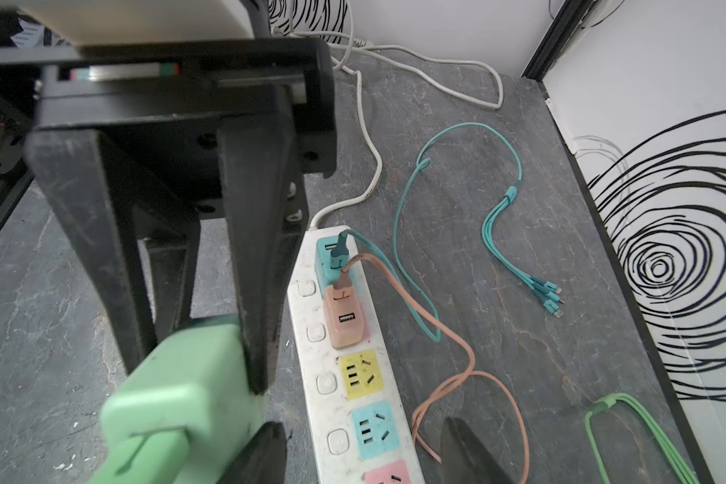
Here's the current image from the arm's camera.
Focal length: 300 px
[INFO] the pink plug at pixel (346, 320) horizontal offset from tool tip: 1.4 cm to the left
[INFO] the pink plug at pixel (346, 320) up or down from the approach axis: down
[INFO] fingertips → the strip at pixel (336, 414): 16.9 cm
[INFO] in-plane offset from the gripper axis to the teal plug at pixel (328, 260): 3.0 cm to the left, then 2.6 cm down
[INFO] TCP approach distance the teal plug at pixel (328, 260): 16.7 cm
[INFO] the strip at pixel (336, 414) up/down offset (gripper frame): 12.8 cm down
